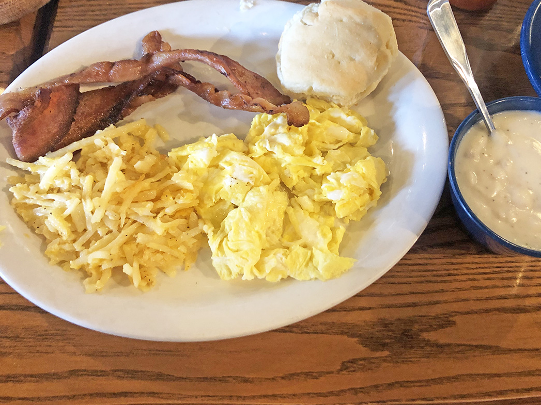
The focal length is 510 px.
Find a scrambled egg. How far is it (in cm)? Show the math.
Pixel: (282, 192)
Endpoints: (204, 225), (379, 158)
Apparent size = √((379 − 204)² + (225 − 158)²) = 187 px
True size ≈ 11.2 cm
Distance from the camera = focal length × true size / apparent size = 510 × 11.2 / 187 = 30.5 cm
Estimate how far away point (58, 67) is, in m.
0.34
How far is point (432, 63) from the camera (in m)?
0.36
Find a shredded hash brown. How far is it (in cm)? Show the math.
Pixel: (111, 207)
Endpoints: (9, 163), (204, 239)
Apparent size = √((204 − 9)² + (239 − 163)²) = 209 px
True size ≈ 12.1 cm
Distance from the camera = focal length × true size / apparent size = 510 × 12.1 / 209 = 29.5 cm
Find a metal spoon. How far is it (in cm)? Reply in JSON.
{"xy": [456, 49], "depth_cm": 32.3}
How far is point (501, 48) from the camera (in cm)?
36.3
